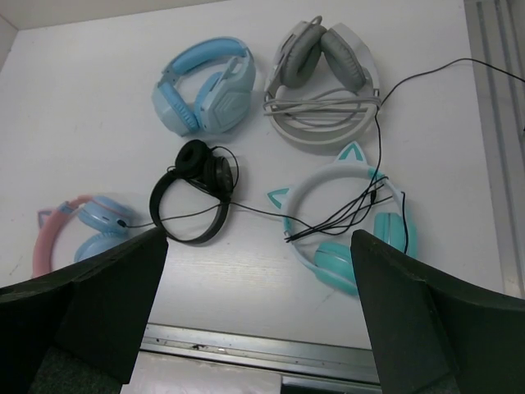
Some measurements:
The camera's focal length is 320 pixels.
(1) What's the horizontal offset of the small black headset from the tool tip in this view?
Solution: left by 0.096 meters
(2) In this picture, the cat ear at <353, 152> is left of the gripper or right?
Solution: right
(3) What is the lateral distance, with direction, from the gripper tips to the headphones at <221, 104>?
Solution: left by 0.077 meters
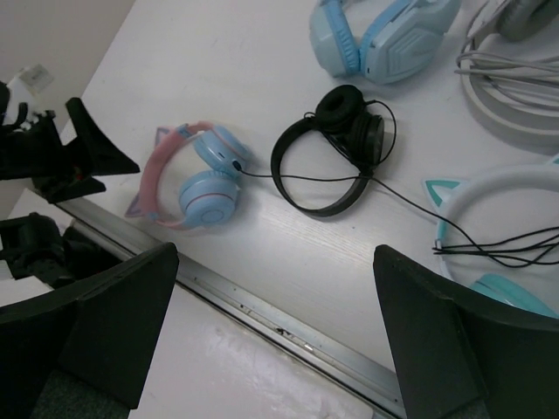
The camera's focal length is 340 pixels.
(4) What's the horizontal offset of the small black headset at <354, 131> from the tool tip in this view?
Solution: right by 0.085 meters
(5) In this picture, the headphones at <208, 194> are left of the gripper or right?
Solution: left
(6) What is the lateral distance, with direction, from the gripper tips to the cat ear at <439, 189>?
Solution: right by 0.182 meters
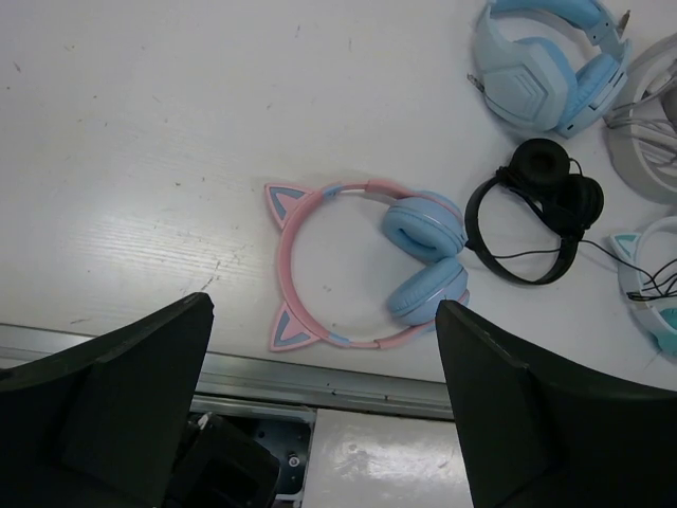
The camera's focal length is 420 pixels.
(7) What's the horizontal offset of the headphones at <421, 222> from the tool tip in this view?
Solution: right by 0.088 meters
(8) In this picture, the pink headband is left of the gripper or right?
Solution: left
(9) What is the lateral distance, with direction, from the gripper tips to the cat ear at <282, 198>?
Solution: left by 0.055 meters
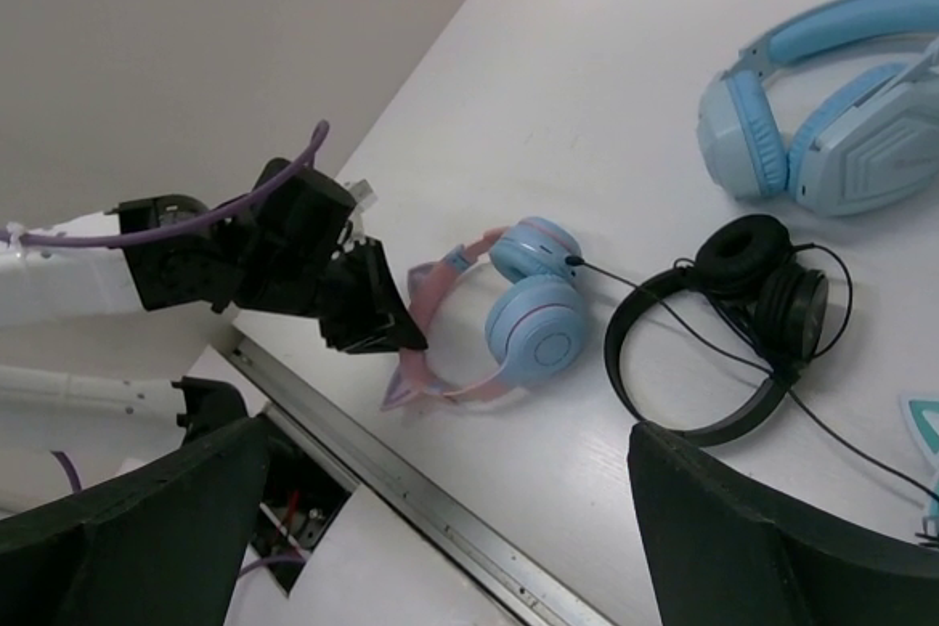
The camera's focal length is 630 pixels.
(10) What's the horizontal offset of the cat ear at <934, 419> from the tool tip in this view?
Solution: right by 0.279 meters
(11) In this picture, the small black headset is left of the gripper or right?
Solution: right
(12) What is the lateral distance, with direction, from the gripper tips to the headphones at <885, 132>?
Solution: right by 0.273 meters
